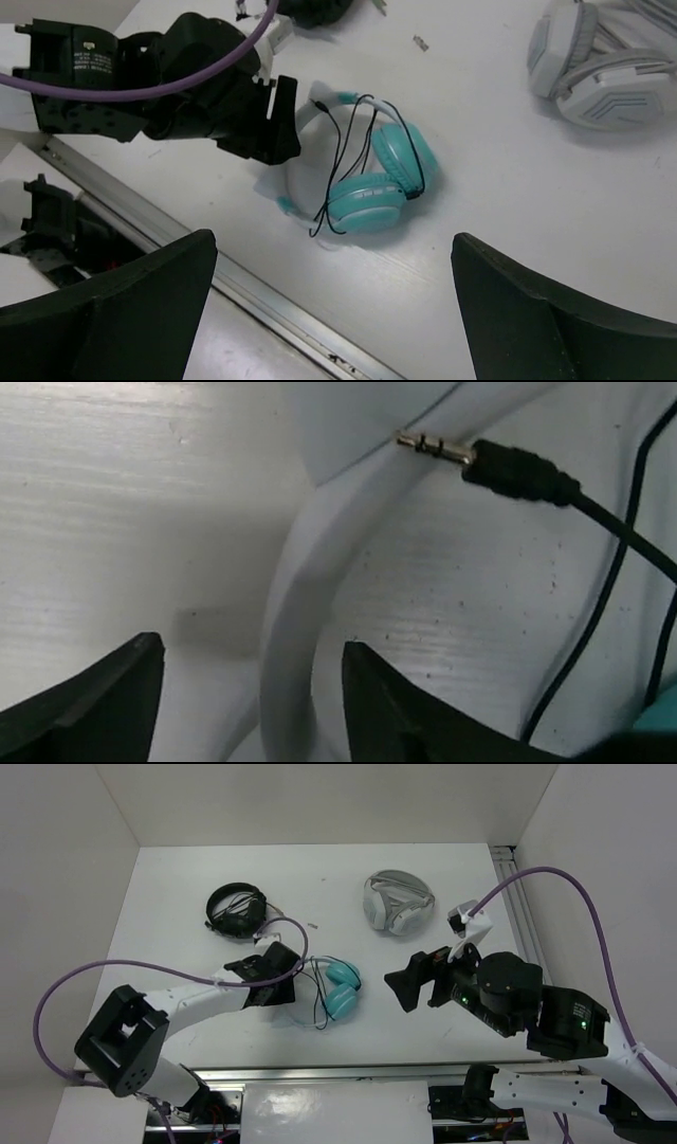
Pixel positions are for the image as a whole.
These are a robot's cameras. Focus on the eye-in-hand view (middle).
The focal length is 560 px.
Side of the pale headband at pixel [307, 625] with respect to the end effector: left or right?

right

